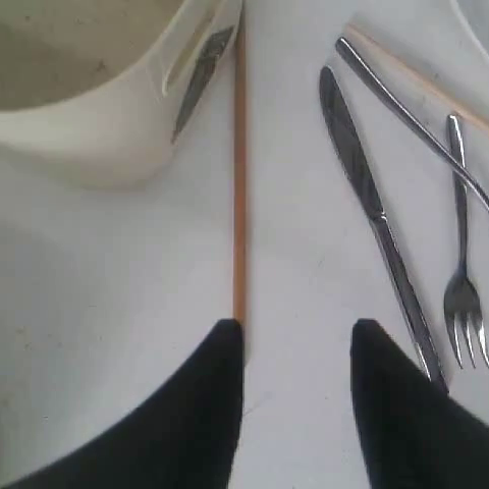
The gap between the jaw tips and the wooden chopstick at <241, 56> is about 9.6 inches.
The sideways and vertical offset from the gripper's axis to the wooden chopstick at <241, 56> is 1.3 inches left and 2.3 inches up.
